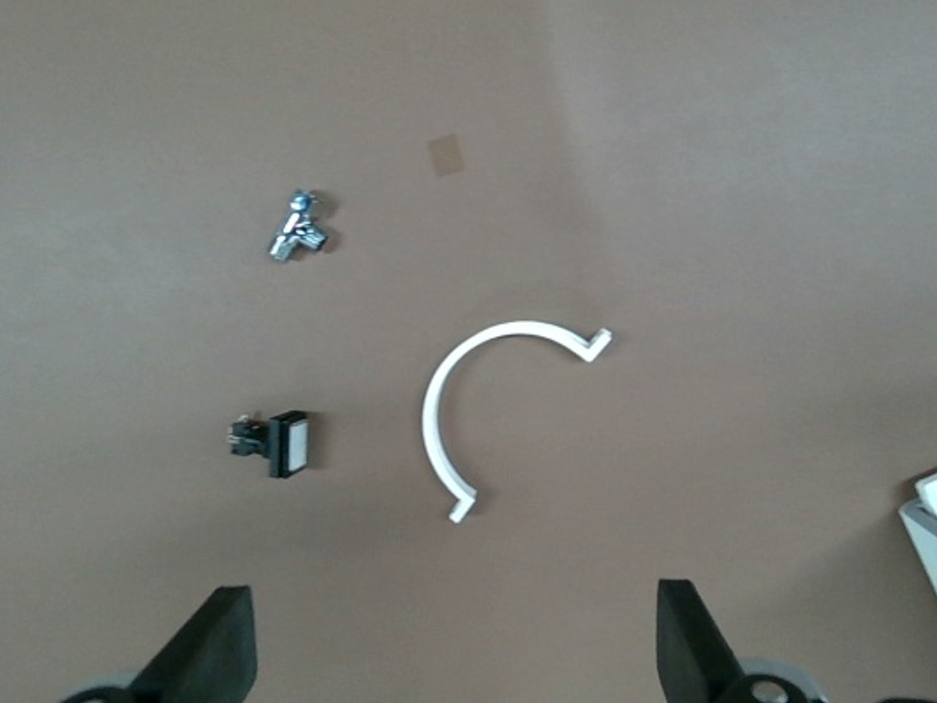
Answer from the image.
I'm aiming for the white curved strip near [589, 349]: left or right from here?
Right
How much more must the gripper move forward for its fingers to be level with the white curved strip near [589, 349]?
0.375 m
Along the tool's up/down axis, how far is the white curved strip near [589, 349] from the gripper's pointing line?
Up by 0.021 m
